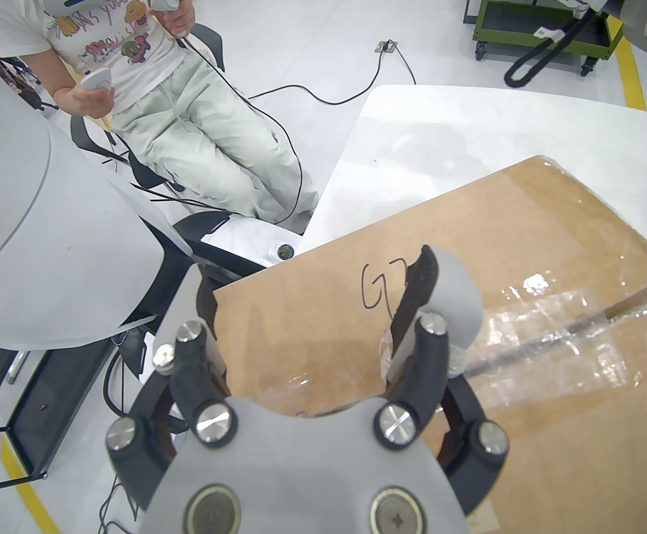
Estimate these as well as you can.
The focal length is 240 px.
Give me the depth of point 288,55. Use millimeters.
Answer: around 1621 millimeters
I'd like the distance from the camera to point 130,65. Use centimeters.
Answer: around 62.6 centimeters
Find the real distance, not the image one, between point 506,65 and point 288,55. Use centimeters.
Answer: around 136.9 centimeters
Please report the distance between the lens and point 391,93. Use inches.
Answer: around 17.9 inches
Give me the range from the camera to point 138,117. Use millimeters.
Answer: around 687 millimeters
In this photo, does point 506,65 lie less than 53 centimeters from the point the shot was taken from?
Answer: no
